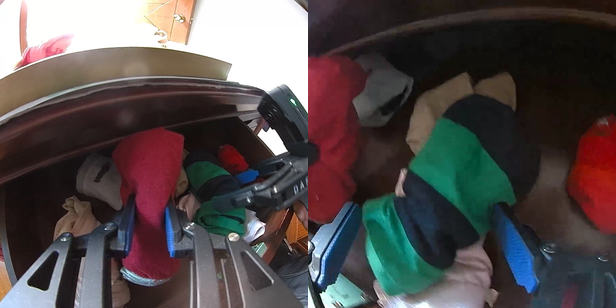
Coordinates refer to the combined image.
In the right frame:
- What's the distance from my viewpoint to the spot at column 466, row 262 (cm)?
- 12.5 centimetres.
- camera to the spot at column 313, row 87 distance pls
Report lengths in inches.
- 4.8 inches.
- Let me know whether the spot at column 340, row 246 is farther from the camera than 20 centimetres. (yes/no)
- No.
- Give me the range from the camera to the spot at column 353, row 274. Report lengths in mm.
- 159 millimetres.
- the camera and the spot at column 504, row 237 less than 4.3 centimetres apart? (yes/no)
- No.
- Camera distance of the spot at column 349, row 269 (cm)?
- 16.2 centimetres.
